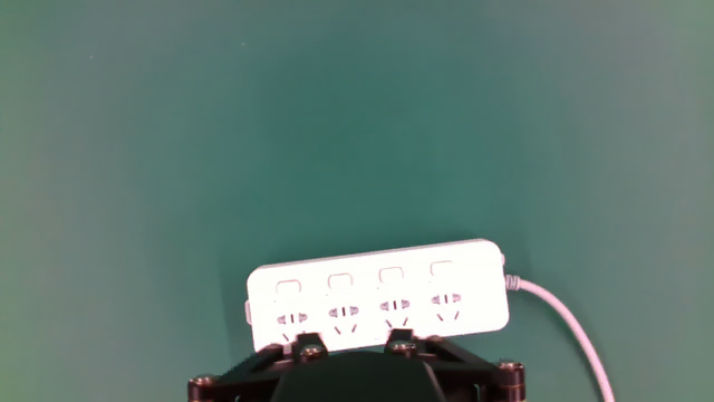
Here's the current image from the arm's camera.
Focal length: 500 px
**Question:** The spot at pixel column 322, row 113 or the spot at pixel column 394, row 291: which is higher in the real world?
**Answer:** It's the spot at pixel column 394, row 291.

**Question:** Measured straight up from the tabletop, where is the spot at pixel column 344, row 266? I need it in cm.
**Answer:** It's 2.5 centimetres up.

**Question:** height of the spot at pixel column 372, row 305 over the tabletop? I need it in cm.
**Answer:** It's 2.6 centimetres up.

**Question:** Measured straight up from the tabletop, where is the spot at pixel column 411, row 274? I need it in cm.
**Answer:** Its height is 2.6 centimetres.

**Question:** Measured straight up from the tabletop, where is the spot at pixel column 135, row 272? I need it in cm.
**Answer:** Its height is 0.0 centimetres.

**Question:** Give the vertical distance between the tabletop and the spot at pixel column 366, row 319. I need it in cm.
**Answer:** Its height is 2.6 centimetres.

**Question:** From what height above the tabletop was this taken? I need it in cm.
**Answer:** The camera is at 44.0 centimetres.

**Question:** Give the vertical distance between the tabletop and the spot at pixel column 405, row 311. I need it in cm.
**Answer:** Its height is 2.6 centimetres.

